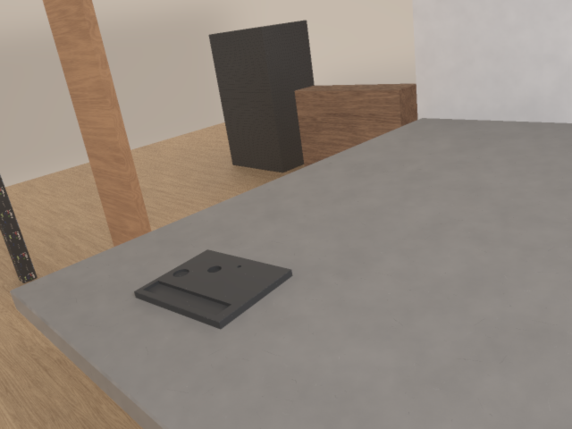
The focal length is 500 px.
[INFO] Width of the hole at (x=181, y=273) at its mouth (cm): 2.0
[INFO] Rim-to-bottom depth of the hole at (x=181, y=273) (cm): 0.3
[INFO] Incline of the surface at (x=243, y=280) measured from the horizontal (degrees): 0
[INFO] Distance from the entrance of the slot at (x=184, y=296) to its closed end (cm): 0.4
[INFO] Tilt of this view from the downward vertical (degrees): 69
